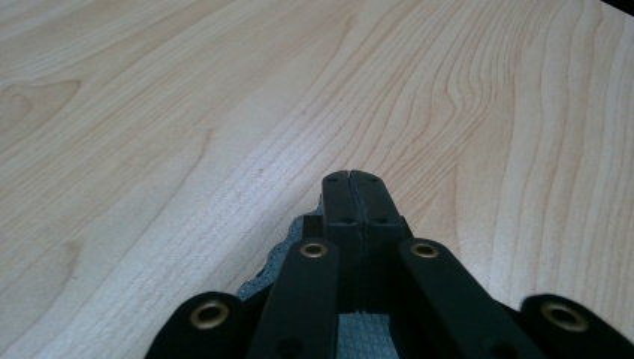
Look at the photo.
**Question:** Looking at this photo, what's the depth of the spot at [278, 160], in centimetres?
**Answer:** 14.0 centimetres

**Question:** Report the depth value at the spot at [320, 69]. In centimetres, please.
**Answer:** 17.0 centimetres

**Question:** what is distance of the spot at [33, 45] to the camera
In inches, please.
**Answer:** 5.9 inches

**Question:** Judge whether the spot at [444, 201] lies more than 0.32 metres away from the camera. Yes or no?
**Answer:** No

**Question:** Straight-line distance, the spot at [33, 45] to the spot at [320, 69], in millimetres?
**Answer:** 136 millimetres

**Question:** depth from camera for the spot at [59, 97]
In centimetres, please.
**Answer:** 14.0 centimetres

